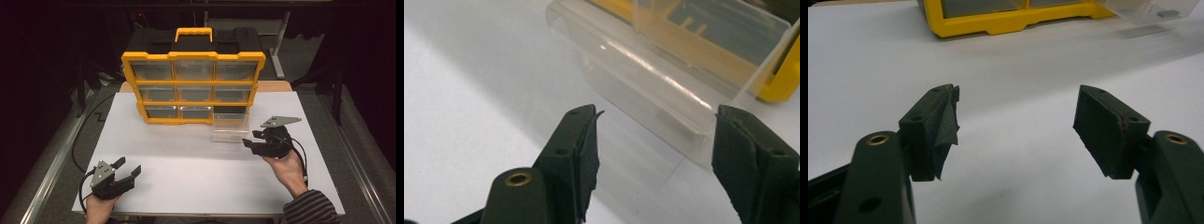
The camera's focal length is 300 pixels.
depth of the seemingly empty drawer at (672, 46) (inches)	10.2
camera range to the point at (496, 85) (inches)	11.1
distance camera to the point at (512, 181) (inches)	2.9
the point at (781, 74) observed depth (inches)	7.9
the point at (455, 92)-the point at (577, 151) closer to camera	point at (577, 151)
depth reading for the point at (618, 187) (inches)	8.5
